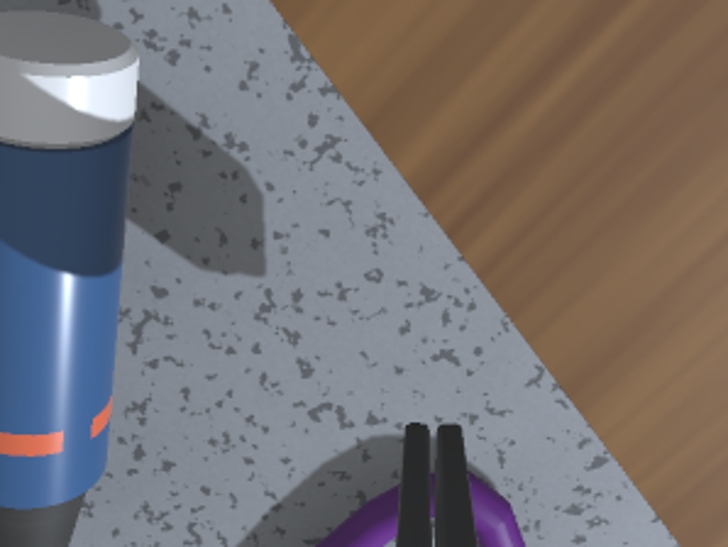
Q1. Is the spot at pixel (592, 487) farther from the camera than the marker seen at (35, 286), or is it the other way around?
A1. The spot at pixel (592, 487)

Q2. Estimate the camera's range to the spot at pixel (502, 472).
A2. 15.7 centimetres

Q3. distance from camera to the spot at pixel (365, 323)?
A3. 14.8 centimetres

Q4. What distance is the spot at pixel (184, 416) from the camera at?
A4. 15.7 centimetres

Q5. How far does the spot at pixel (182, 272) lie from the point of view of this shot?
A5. 14.7 centimetres

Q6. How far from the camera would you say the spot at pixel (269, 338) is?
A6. 15.1 centimetres

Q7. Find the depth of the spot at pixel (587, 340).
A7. 14.7 centimetres

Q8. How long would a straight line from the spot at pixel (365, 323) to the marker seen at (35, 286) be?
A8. 4.1 centimetres

